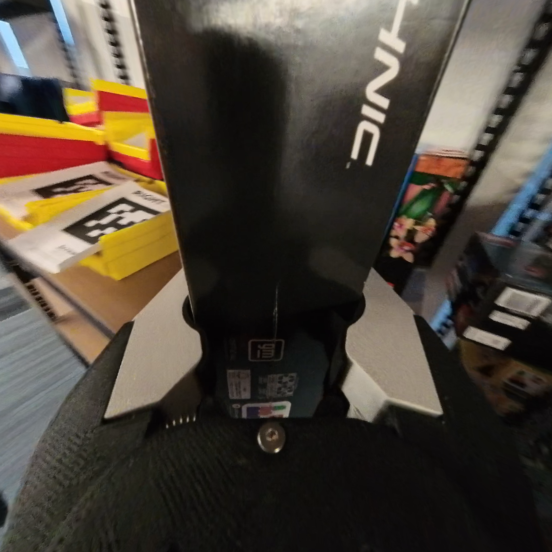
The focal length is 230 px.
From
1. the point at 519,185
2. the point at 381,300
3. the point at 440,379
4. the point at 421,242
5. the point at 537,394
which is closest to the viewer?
the point at 440,379

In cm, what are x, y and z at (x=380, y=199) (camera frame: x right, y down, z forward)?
(3.0, -2.2, 6.8)

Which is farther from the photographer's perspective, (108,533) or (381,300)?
(381,300)

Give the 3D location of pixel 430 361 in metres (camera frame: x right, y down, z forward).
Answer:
(0.047, 0.026, 0.071)

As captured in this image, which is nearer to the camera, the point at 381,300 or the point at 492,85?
the point at 381,300

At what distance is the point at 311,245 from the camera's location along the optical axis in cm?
7.3

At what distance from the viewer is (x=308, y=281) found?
0.08 m

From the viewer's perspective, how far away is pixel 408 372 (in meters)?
0.07

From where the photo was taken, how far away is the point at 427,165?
355mm

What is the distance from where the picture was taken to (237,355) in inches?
3.83

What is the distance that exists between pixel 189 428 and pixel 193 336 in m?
0.03

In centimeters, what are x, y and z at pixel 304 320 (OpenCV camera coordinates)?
(1.1, 1.7, 9.0)

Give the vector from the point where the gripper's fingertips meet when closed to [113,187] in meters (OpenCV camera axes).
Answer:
(-0.398, -0.206, 0.417)

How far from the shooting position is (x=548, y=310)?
9.09 inches

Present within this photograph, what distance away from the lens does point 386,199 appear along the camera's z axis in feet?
0.22

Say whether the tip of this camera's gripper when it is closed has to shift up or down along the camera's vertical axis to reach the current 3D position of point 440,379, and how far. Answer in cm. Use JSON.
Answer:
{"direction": "down", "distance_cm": 4.2}

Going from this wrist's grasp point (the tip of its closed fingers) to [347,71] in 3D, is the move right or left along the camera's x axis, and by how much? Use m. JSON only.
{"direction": "right", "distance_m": 0.017}

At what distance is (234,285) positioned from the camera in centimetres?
7.9

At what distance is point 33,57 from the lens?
1.33 meters

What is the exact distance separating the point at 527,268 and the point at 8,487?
1.95m

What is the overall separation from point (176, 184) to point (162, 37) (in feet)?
0.09

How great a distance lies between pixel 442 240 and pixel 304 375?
2.012 ft

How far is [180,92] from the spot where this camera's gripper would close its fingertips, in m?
0.11

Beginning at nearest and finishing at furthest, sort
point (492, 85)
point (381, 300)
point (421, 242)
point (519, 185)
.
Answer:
1. point (381, 300)
2. point (421, 242)
3. point (492, 85)
4. point (519, 185)

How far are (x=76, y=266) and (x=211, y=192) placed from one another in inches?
22.53

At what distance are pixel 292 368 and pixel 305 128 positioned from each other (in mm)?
92

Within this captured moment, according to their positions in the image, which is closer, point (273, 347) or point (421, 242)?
point (273, 347)
